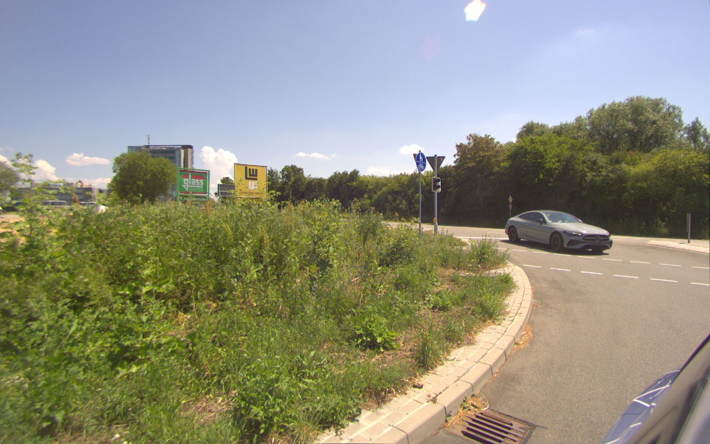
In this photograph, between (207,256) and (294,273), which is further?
(294,273)

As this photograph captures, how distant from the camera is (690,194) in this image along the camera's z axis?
29313mm

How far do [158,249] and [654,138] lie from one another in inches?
2029

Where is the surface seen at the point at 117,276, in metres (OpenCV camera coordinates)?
(-2.91, 0.71, 4.58)

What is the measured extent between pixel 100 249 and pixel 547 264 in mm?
10362

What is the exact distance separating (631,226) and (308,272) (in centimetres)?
3607

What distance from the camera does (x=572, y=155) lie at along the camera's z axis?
3649 cm

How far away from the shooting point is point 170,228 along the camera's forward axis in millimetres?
5535

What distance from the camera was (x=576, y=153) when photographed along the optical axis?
120 feet

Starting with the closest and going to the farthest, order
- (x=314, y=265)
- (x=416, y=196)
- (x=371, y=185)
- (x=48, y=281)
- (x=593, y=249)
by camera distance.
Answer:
(x=48, y=281) → (x=314, y=265) → (x=593, y=249) → (x=416, y=196) → (x=371, y=185)

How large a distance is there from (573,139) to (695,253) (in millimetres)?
33525

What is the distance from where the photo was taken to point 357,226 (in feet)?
34.2

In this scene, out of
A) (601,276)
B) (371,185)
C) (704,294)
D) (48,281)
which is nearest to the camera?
(48,281)

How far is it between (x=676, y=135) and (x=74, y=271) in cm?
5451

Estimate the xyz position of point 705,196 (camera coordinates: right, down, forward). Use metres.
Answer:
(28.98, -1.65, 29.95)

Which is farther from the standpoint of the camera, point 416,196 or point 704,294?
point 416,196

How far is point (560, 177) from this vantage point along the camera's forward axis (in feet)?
122

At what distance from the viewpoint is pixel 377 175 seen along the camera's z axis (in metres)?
63.6

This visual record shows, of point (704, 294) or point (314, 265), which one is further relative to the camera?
point (704, 294)

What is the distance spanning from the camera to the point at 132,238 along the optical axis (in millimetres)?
5053

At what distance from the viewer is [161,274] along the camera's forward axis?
4.92m

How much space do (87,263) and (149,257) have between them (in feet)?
2.12

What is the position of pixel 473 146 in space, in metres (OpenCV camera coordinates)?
(14.04, -7.84, 41.98)
